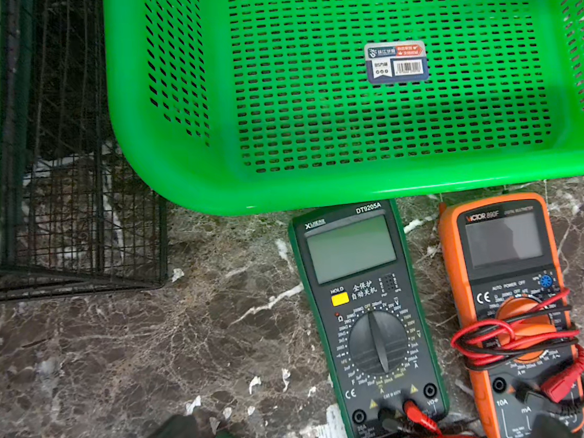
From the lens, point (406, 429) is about 229 millimeters away.
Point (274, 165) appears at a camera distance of 301 millimeters.
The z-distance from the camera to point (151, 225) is 311 millimeters.
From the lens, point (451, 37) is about 303 millimeters away.
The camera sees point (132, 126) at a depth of 217 millimeters.
